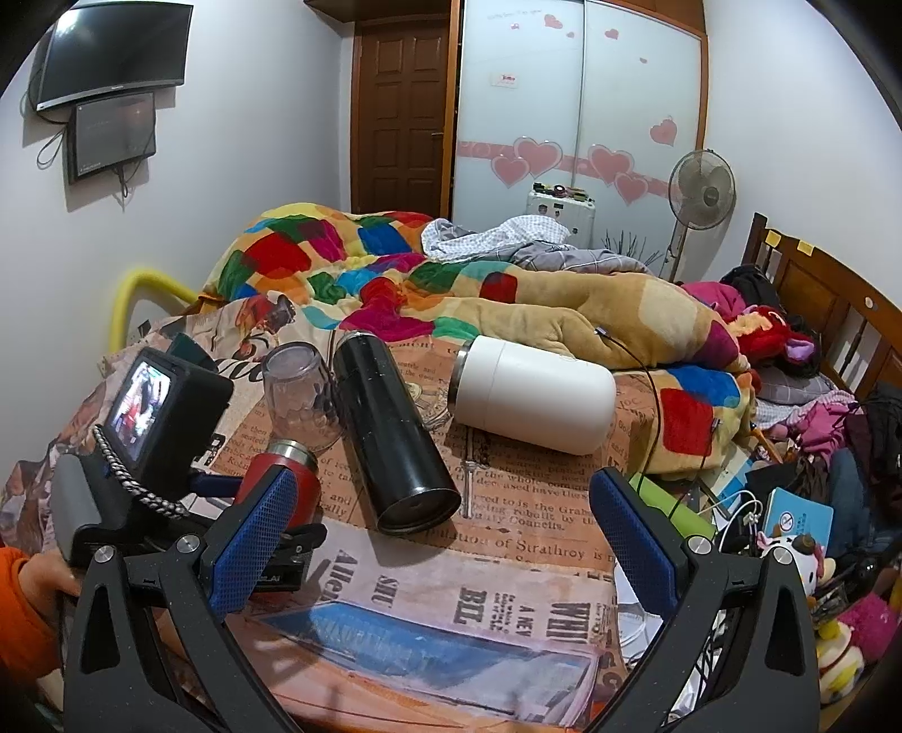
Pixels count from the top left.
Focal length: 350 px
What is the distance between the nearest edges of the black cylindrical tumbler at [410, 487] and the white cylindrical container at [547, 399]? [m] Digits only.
0.032
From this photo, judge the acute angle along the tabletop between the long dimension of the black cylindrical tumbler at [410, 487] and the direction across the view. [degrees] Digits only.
65
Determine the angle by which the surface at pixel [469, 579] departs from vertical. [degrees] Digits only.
90
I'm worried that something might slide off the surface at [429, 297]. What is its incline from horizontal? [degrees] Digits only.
4
